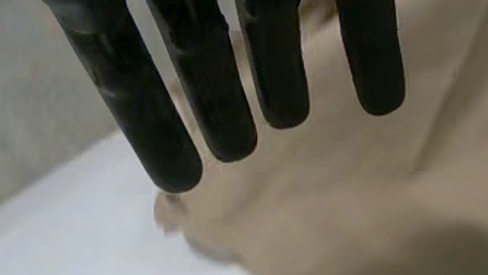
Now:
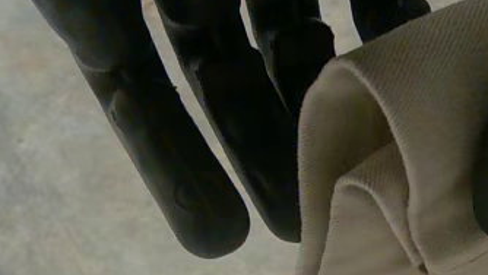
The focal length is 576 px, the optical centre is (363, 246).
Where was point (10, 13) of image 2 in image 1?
out of view
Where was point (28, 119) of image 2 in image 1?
out of view
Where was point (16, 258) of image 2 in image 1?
out of view
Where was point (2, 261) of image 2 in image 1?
out of view
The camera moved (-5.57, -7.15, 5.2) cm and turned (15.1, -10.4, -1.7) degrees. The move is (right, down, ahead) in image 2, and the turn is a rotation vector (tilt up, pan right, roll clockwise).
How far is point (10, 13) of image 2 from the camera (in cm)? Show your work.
Match in image 1: out of view, so can't triangulate
Depth by eye: about 60.9 cm
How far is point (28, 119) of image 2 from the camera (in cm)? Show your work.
Match in image 1: out of view, so can't triangulate
Depth by eye: about 63.1 cm
